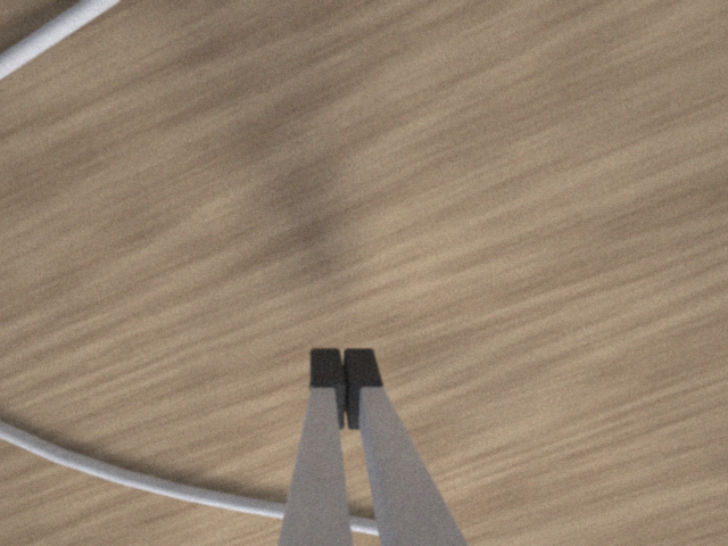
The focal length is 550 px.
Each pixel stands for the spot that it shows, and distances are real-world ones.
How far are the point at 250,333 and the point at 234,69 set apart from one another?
6.3 cm

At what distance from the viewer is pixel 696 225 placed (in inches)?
5.34

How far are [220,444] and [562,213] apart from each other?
4.19 inches

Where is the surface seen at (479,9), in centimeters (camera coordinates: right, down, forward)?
(2.4, -5.5, 11.8)

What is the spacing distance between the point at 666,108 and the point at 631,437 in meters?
0.09

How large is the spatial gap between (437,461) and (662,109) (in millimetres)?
103

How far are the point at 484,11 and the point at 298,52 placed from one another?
40mm

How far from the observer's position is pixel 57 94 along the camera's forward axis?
0.12 metres

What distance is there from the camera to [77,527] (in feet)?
0.51

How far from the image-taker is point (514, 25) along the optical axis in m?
0.12

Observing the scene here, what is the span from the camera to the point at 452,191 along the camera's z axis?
0.13 m

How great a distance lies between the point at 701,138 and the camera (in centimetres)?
12.9

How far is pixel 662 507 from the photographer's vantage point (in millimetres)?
162

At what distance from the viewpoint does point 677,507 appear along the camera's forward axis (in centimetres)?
16.2

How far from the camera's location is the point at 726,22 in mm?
122

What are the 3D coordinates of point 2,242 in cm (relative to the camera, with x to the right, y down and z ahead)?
(-8.8, -0.7, 12.6)

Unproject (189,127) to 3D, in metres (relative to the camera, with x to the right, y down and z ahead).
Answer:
(-0.040, -0.033, 0.121)
